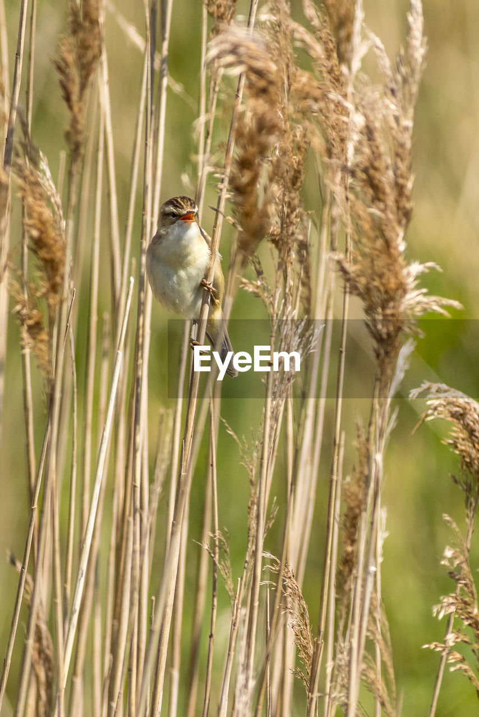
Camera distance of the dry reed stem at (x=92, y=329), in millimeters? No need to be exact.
About 702 mm.

